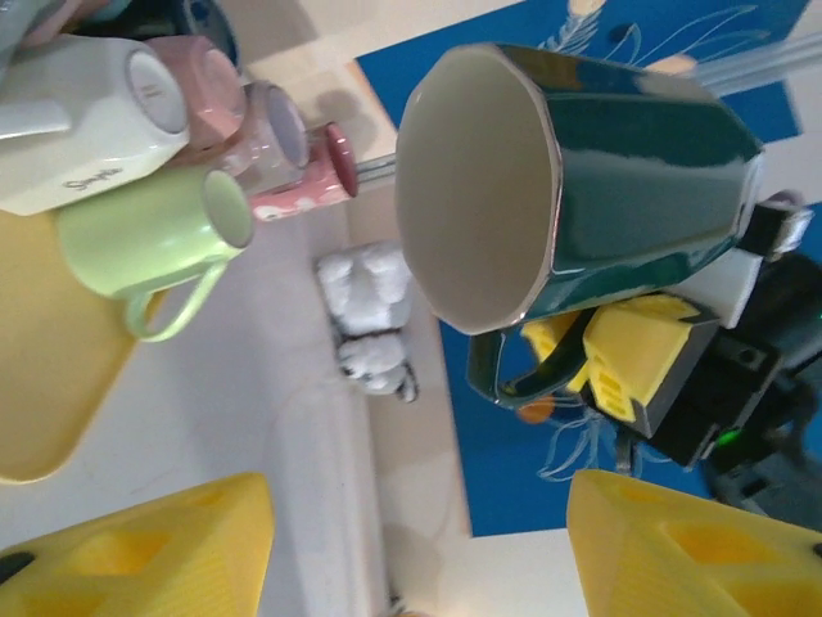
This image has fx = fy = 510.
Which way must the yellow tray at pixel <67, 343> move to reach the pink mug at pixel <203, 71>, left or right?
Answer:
right
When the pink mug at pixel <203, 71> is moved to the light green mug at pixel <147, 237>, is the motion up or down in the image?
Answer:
down
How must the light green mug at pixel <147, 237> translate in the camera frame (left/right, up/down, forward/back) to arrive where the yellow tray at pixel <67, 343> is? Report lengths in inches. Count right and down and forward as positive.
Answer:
-2.0, 2.6, 0.0
